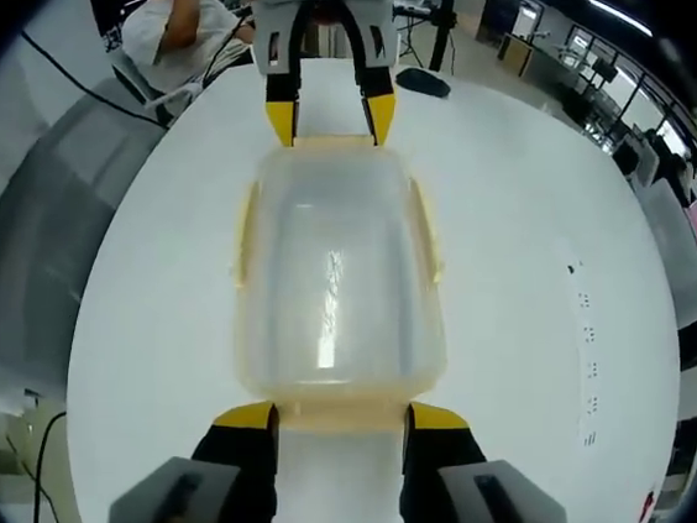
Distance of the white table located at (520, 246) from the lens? roughly 245 mm
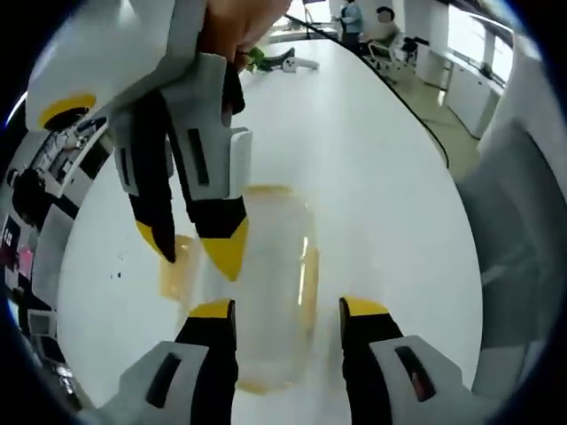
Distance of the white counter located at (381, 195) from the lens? roughly 236 mm
